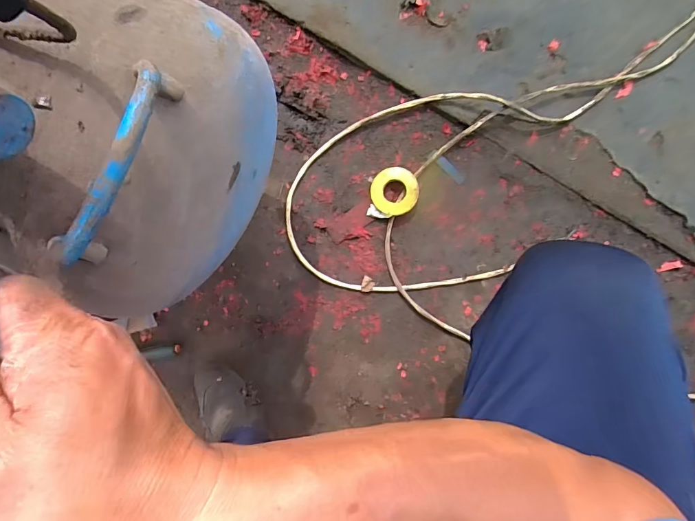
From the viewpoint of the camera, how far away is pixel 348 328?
658 millimetres

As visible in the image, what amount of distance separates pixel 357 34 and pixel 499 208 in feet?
1.150

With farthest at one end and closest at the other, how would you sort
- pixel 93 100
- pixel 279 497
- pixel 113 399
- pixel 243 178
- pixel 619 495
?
1. pixel 243 178
2. pixel 93 100
3. pixel 619 495
4. pixel 279 497
5. pixel 113 399

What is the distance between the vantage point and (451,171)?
63.7 cm

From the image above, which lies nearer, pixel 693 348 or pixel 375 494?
pixel 375 494

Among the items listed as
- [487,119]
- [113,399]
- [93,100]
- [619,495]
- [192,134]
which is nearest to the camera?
[113,399]

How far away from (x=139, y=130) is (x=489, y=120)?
1.719 feet

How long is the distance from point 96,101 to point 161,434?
21.0 cm

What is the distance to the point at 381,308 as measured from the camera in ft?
2.137

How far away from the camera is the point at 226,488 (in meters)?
0.153

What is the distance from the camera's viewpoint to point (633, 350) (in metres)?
0.319

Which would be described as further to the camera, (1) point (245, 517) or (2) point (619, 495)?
(2) point (619, 495)

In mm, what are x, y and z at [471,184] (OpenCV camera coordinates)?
(193, -119, 640)

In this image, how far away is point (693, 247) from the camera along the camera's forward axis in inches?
24.44

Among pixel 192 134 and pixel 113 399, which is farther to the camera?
pixel 192 134

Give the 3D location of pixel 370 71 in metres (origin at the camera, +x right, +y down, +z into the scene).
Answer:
(0.035, -0.296, 0.628)

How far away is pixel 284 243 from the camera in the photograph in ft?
2.144

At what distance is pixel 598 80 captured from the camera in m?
0.612

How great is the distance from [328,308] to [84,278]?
410 mm

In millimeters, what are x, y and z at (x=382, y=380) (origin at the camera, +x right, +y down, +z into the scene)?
(56, 196, 658)

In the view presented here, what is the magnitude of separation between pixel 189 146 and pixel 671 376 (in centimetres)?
41.3

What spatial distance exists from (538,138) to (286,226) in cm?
40.7

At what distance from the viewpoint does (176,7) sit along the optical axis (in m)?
0.289
